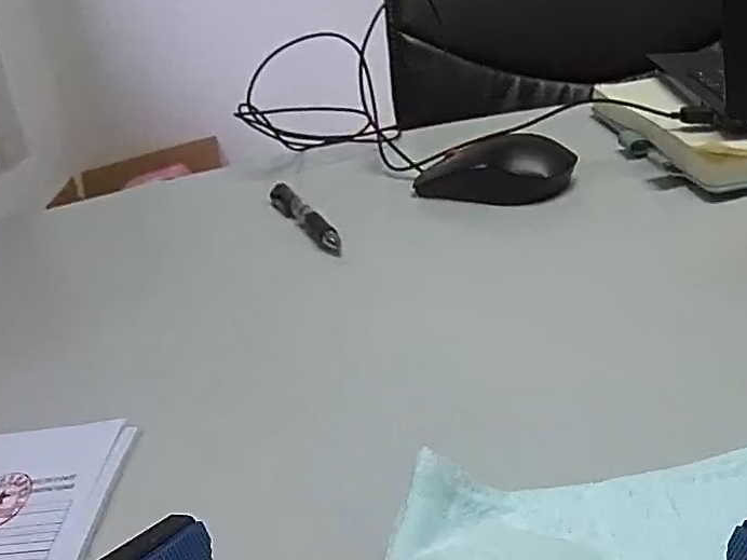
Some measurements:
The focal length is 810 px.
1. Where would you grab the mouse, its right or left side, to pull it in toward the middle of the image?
left
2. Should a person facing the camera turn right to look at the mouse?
no
